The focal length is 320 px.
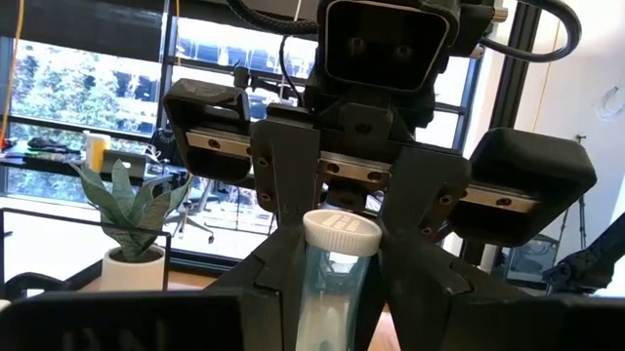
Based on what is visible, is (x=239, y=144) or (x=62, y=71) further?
(x=62, y=71)

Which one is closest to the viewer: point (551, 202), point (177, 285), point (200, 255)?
point (551, 202)

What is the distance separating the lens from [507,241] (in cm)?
15.6

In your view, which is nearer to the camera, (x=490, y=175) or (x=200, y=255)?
(x=490, y=175)

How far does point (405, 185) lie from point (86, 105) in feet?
12.047

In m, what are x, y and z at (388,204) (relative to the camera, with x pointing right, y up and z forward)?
(0.030, -0.011, 0.130)

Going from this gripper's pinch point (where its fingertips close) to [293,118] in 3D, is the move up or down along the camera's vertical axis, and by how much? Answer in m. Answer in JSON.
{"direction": "up", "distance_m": 0.045}

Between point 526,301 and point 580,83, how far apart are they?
342.9 centimetres

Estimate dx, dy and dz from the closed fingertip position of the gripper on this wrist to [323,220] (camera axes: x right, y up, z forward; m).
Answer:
(-0.007, 0.006, -0.010)

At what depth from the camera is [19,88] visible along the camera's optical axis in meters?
2.930

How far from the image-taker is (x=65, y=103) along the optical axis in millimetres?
2964

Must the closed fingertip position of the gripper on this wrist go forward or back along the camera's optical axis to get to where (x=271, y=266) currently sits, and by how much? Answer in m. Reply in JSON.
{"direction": "back", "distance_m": 0.040}

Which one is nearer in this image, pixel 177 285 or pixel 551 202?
pixel 551 202

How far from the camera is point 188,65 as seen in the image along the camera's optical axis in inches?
116.63

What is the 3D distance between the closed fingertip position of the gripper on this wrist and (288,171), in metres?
0.036

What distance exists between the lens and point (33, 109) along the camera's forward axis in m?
2.955

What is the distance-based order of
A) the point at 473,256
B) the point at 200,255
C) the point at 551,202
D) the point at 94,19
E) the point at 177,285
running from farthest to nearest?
the point at 94,19, the point at 200,255, the point at 473,256, the point at 177,285, the point at 551,202

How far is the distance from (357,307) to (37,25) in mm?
4040

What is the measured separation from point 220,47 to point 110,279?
2.866 meters

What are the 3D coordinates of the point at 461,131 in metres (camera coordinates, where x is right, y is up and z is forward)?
(1.405, 0.456, 3.027)

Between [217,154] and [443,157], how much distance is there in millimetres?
105

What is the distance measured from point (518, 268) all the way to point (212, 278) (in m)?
3.462

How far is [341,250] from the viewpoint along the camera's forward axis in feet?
0.305

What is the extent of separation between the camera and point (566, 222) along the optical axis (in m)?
2.977

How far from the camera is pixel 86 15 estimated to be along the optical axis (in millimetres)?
2880

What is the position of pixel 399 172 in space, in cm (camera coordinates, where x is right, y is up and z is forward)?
(3.4, 0.3, 12.9)

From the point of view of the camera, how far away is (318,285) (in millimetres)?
95
